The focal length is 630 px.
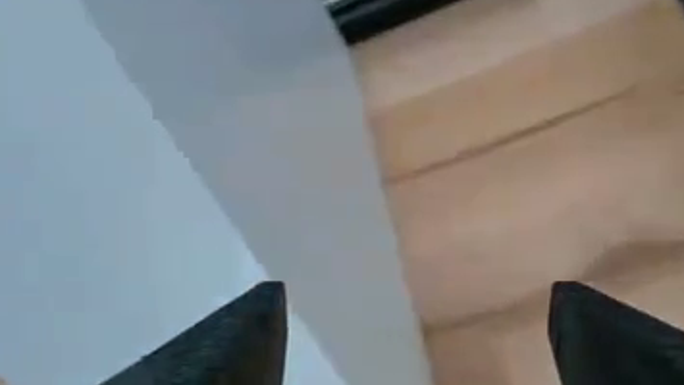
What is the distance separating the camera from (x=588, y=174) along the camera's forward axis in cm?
29.5

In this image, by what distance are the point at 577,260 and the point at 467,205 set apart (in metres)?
0.060

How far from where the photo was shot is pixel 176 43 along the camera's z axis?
0.519 ft

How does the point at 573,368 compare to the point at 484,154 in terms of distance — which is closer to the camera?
the point at 573,368

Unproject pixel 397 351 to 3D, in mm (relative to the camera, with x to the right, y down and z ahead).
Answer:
(22, 63, 246)

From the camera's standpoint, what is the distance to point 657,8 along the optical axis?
0.315m

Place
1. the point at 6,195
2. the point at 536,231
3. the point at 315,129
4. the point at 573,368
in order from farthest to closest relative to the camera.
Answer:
the point at 536,231 → the point at 315,129 → the point at 6,195 → the point at 573,368

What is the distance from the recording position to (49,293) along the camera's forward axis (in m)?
0.167

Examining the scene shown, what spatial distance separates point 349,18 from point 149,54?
24.0cm

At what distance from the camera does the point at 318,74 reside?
0.287m

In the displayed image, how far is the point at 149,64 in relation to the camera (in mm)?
142

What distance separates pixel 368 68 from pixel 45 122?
24.9 centimetres

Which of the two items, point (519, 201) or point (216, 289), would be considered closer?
point (216, 289)

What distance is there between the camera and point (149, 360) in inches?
2.95

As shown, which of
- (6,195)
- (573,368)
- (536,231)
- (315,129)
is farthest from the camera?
(536,231)

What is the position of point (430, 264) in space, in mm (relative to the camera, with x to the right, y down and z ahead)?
(44, 36, 306)

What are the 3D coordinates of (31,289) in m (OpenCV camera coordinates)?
(-0.081, 0.026, 0.166)

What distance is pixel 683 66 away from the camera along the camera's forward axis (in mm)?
298

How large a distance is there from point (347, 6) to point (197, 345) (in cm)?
31.9

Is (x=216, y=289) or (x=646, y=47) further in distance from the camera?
(x=646, y=47)

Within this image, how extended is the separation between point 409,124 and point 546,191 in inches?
3.30

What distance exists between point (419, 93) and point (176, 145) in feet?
0.740

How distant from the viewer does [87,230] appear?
15.4 centimetres
